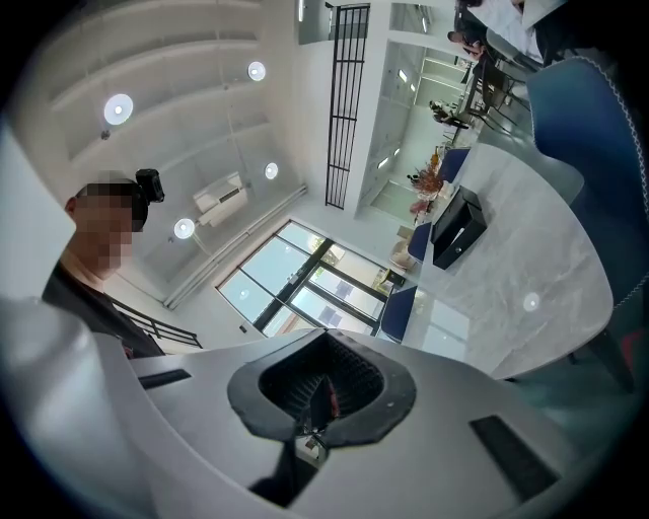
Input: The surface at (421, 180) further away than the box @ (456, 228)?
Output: Yes
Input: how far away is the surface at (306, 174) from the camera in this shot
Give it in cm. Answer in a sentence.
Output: The surface at (306, 174) lies at roughly 505.3 centimeters from the camera.
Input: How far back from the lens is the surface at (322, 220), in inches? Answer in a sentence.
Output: Along the camera's viewing axis, the surface at (322, 220) is 199.6 inches out.
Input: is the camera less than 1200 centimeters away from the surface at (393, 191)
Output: Yes
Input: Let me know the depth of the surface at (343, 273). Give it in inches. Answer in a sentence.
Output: Seen from the camera, the surface at (343, 273) lies at a depth of 169.2 inches.
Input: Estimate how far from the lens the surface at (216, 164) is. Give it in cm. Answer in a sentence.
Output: The estimated depth of the surface at (216, 164) from the camera is 314.3 centimeters.
